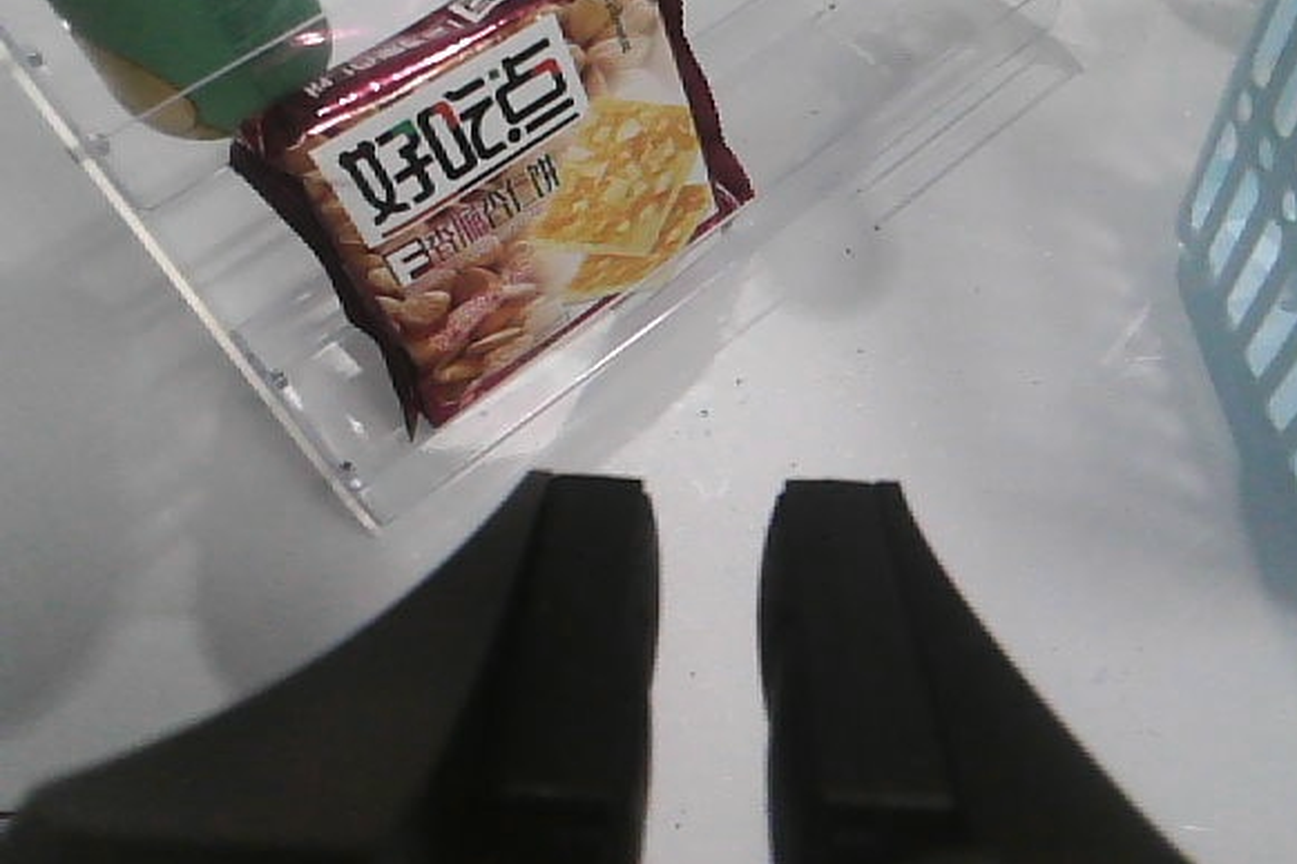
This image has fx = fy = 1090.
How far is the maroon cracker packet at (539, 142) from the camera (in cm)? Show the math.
Physical size ≈ 13.3 cm
Opposite edges: (333, 280), (688, 44)
Apparent size = √((688 − 333)² + (280 − 44)²) = 426 px
Distance = focal length × physical size / apparent size = 1090 × 13.3 / 426 = 34.0 cm
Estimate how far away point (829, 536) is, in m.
0.10
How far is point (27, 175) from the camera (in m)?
0.45
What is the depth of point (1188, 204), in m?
0.39
